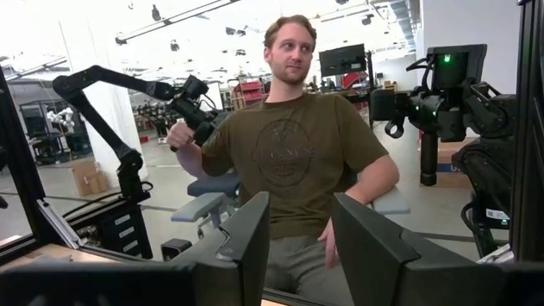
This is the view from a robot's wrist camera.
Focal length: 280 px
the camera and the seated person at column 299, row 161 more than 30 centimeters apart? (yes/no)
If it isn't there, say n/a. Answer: yes
